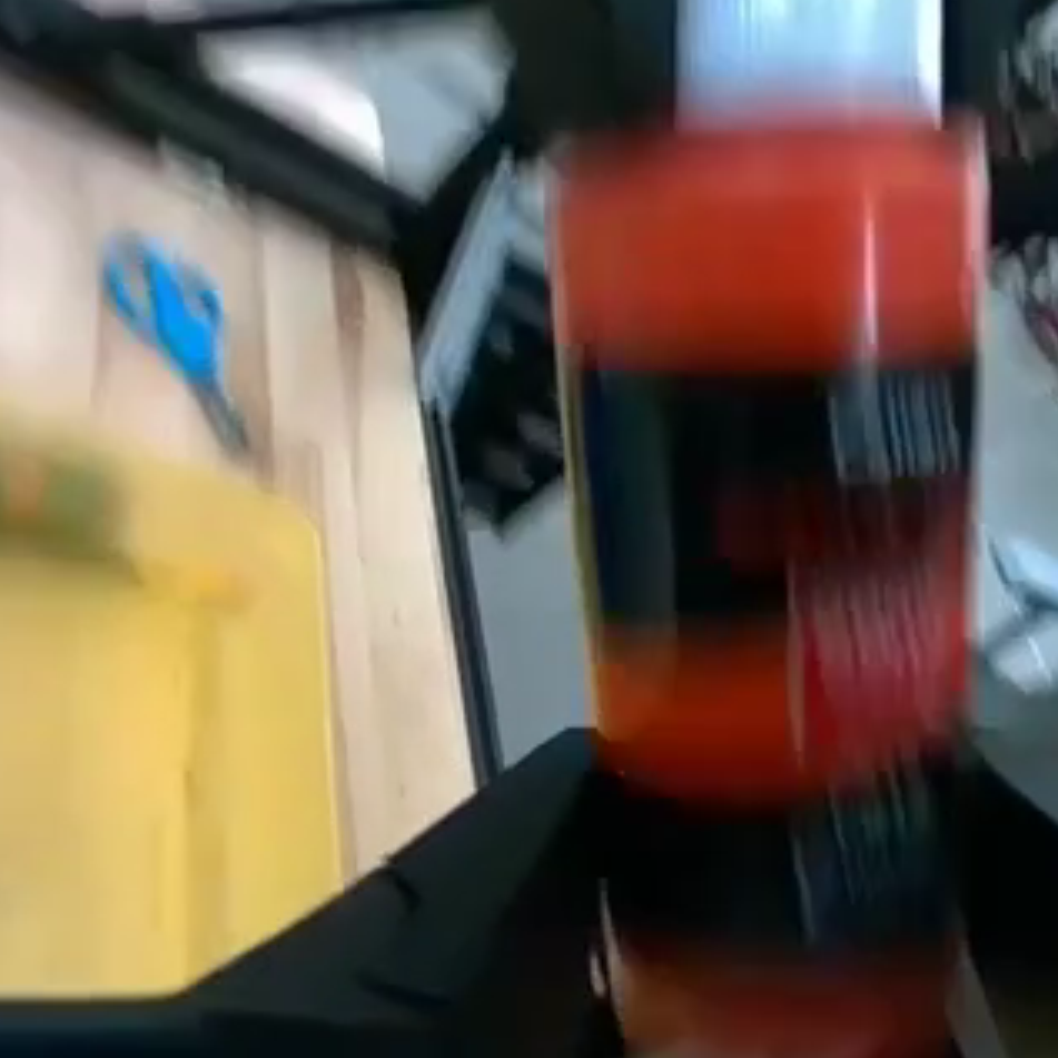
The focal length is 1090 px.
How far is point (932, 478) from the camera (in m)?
0.08
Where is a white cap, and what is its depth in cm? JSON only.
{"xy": [799, 38], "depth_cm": 7.5}
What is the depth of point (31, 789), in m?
0.37
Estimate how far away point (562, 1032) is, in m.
0.08
